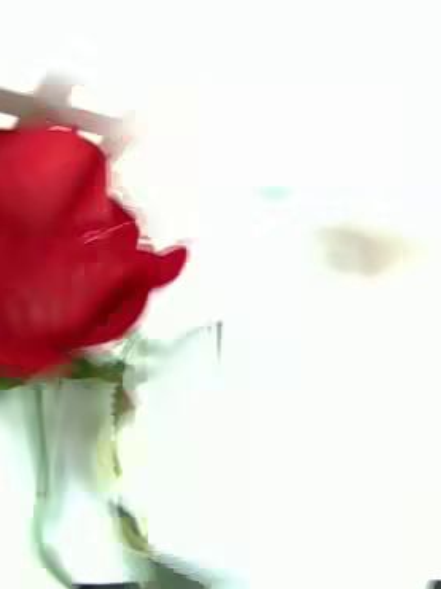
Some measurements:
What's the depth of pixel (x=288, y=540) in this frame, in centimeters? 24.7 cm
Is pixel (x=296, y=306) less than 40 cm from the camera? yep
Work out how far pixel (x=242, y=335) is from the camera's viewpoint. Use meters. 0.246 m
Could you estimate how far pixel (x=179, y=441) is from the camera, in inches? 9.1 in
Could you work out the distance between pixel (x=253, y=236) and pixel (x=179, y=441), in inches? 3.3 in
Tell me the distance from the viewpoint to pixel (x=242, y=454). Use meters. 0.242 m
